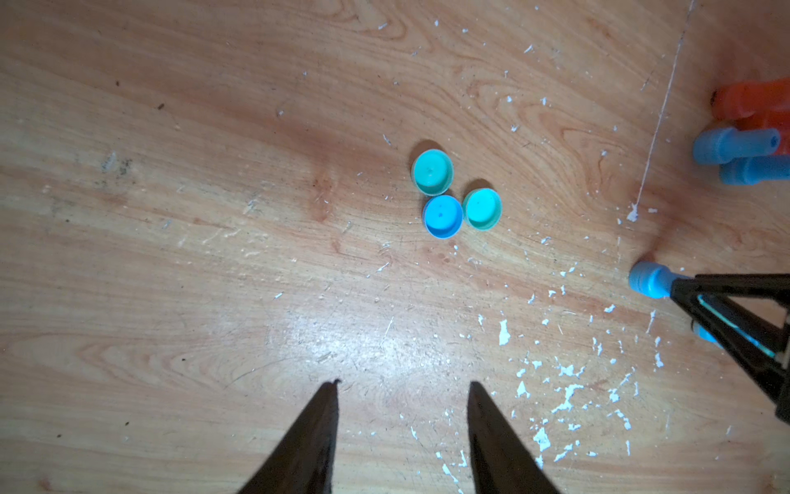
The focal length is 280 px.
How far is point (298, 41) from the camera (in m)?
0.15
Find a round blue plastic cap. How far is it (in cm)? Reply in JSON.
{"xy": [442, 215], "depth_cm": 18.4}
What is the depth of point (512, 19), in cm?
17.5
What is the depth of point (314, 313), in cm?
17.8
